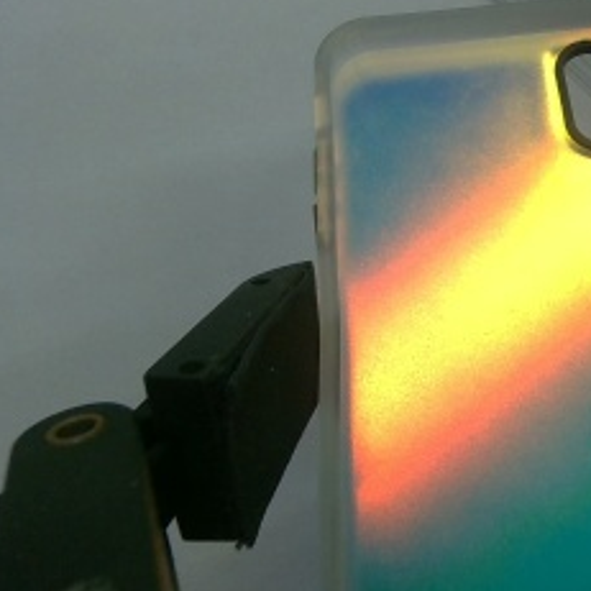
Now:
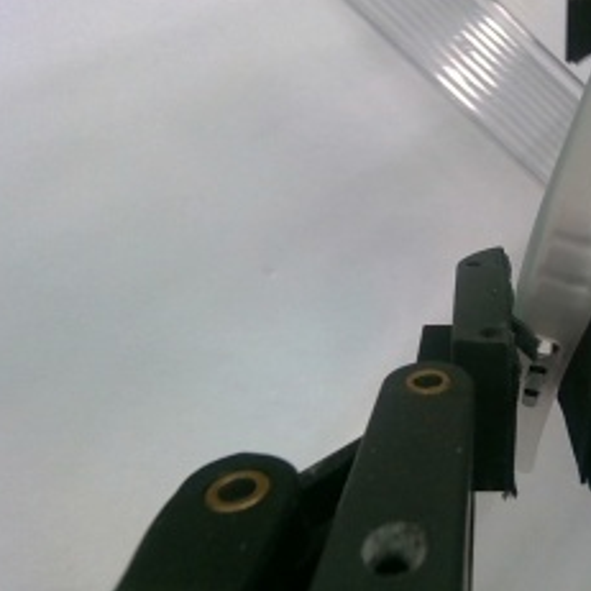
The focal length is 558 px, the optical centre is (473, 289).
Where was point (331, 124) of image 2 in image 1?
hidden
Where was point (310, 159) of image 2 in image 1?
hidden
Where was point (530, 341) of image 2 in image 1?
moved
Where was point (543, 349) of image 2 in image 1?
moved
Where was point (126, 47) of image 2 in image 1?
[260, 10]
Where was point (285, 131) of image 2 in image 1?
hidden
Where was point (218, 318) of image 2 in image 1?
hidden
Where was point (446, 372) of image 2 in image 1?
on the gripper
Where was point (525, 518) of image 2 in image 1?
out of view
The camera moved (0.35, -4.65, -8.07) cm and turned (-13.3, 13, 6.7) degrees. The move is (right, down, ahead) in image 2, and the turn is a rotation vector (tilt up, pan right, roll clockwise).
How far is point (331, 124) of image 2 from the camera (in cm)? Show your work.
Same point in image 1: hidden, so can't triangulate
Depth by eye ≈ 30.5 cm
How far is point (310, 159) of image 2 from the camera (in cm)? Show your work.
Same point in image 1: hidden, so can't triangulate
Depth by eye ≈ 29.1 cm
